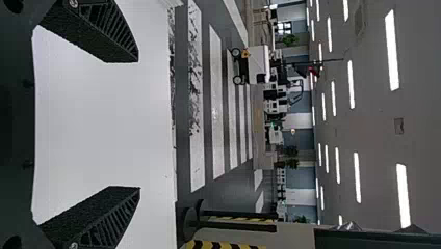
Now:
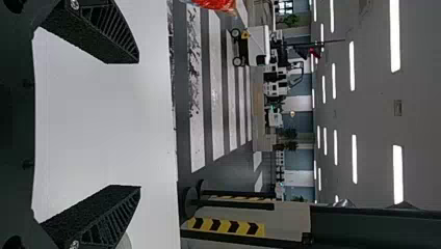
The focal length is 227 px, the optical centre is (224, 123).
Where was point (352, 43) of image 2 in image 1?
[350, 62]
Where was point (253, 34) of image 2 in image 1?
[253, 54]
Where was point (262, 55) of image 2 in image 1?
[262, 73]
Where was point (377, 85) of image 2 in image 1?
[376, 103]
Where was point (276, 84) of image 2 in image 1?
[276, 102]
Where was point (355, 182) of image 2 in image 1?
[359, 201]
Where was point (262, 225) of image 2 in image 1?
[264, 248]
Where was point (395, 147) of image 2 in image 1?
[399, 166]
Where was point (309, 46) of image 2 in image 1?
[308, 64]
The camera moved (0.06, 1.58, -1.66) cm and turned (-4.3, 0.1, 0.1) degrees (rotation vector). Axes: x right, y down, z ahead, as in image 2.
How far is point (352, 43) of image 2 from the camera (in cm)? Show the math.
Match in image 1: (350, 62)
Lens distortion: small
Without the rotation = (350, 62) rotated by (4.3, -0.1, -0.1) degrees = (352, 43)
Disparity in x = 352 - 352 = 0 px, too small to triangulate
Depth ~ 567.4 cm
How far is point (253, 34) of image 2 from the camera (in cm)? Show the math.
Match in image 1: (253, 54)
Lens distortion: small
Without the rotation = (253, 54) rotated by (4.3, -0.1, -0.1) degrees = (253, 35)
Disparity in y = 35 - 34 = 1 px, too small to triangulate
Depth ~ 429.0 cm
